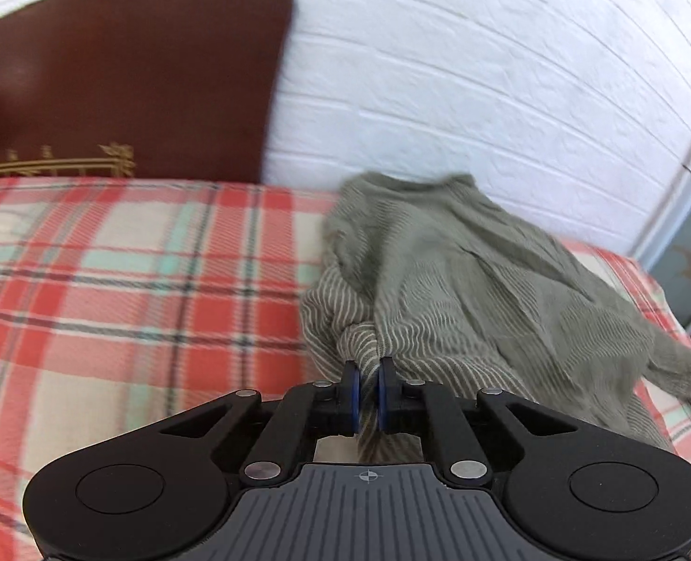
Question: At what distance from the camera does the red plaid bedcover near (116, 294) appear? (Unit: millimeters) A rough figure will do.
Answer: around 200 mm

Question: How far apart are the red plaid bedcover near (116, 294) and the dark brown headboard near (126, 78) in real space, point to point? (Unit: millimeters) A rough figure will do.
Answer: around 215 mm

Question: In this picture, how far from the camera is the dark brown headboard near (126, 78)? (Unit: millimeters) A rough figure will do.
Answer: around 246 mm

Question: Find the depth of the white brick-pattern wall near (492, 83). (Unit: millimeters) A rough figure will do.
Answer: around 331 mm

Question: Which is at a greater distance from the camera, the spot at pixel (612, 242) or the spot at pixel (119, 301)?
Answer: the spot at pixel (612, 242)

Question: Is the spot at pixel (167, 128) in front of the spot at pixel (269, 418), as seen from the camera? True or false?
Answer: false

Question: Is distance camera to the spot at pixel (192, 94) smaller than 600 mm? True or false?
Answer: true

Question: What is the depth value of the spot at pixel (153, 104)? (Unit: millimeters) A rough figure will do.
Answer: around 273 mm

